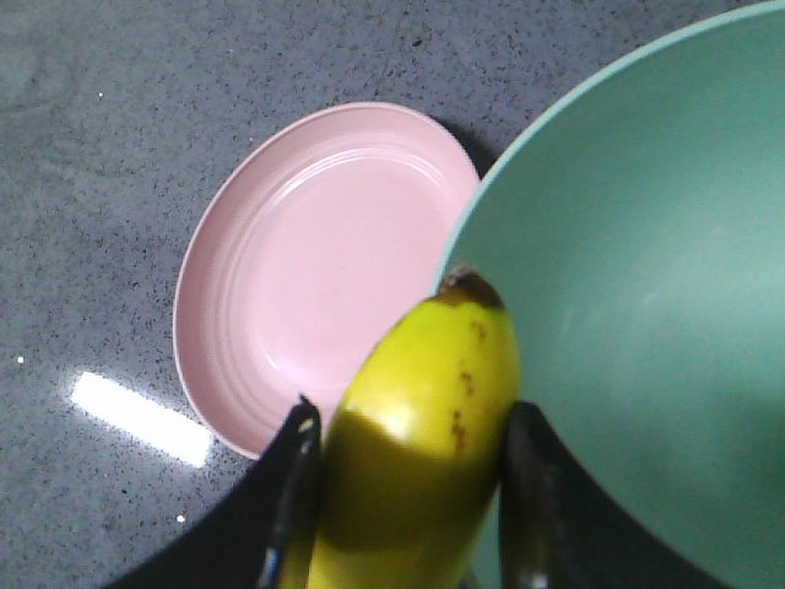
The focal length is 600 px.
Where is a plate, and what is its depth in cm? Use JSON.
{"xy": [317, 244], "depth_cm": 34.0}
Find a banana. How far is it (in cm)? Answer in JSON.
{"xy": [415, 432], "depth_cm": 10.2}
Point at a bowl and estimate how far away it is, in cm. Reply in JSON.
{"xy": [626, 227], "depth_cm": 22.5}
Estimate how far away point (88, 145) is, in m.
0.50
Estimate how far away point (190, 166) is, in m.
0.43
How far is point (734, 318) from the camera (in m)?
0.22
